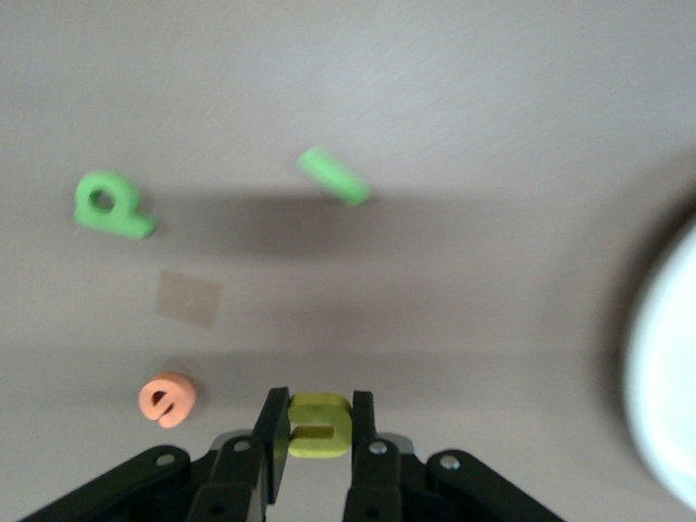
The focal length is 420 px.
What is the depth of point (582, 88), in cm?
18.1
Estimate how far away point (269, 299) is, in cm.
20.4
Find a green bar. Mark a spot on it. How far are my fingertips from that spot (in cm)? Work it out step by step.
Where the fingertips would meet: at (323, 415), depth ~ 16.4 cm
Green bar: at (318, 163), depth ~ 18.1 cm
Ahead = object depth - fingertip depth = 18.1 - 16.4 = 1.7 cm
Right of the fingertips ~ -0.3 cm
Down from the fingertips ~ -10.2 cm
Straight-line distance = sqrt(ahead**2 + right**2 + down**2) = sqrt(1.7**2 + (-0.3)**2 + (-10.2)**2) = 10.3 cm
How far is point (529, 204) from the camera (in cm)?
19.3
